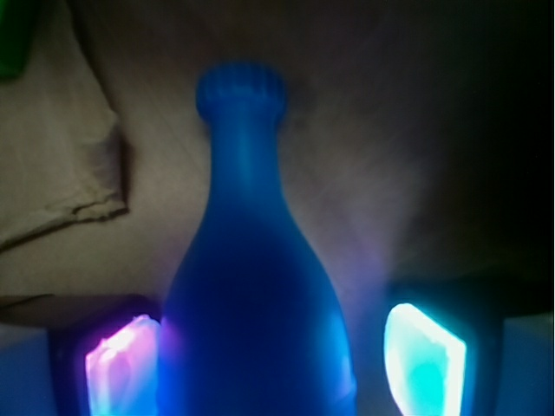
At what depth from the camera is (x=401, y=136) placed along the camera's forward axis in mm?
71

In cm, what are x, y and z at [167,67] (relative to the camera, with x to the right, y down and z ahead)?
(-2.1, -3.2, 6.2)

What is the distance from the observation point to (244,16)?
0.215 ft

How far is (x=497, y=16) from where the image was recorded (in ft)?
0.235

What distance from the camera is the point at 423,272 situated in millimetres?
72

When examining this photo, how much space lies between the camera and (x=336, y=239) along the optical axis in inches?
2.72

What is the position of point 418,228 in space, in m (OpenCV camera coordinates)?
(0.040, 0.004, 0.072)

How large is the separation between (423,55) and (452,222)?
0.044 metres

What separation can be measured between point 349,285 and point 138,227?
0.166 feet

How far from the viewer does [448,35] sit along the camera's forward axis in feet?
0.237

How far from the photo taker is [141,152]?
6.1 centimetres

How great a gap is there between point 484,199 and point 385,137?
3.3 cm

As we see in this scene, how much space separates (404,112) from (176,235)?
63 mm

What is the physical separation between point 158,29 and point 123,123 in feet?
0.076

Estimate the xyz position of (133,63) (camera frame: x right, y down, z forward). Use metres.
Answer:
(-0.029, -0.033, 0.061)

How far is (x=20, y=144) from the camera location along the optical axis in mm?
56

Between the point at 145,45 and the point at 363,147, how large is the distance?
5.6 centimetres

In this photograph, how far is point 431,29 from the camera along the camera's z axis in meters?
0.071
